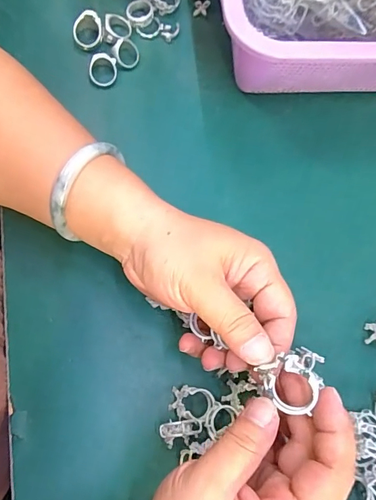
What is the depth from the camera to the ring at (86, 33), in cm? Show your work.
Opposite edges: (88, 9), (87, 52)
Physical size across the line of sight ≈ 3.6 cm
Size in pixels = √((88 - 87)² + (52 - 9)²) = 43 px
Focal length ≈ 400 px
Depth = focal length × physical size / size in pixels = 400 × 3.6 / 43 = 33.5 cm
